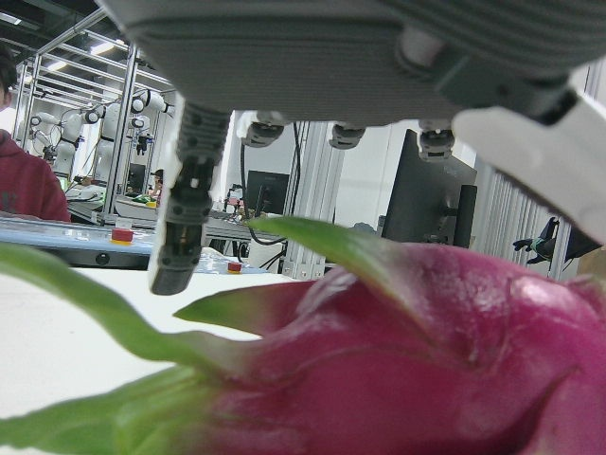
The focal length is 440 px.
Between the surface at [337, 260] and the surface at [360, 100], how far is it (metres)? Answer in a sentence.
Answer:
As the crow flies, the surface at [360, 100] to the surface at [337, 260] is 0.045 m.
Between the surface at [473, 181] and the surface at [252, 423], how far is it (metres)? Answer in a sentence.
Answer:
As the crow flies, the surface at [252, 423] to the surface at [473, 181] is 1.360 m.
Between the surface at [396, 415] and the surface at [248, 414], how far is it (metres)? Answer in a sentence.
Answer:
As the crow flies, the surface at [248, 414] to the surface at [396, 415] is 0.041 m.
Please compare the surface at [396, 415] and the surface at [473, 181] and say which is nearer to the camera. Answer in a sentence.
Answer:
The nearer to the camera, of the surface at [396, 415] and the surface at [473, 181], is the surface at [396, 415].
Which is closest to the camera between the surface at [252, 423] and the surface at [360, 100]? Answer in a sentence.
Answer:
Out of the surface at [252, 423] and the surface at [360, 100], closest to the camera is the surface at [360, 100].
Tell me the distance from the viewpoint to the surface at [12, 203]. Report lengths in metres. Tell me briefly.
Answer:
The surface at [12, 203] sits 1.212 m from the camera.
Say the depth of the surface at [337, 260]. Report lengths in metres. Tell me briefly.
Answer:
The depth of the surface at [337, 260] is 0.121 m.
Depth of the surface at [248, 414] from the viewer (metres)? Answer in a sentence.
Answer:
The surface at [248, 414] has a depth from the camera of 0.122 m.
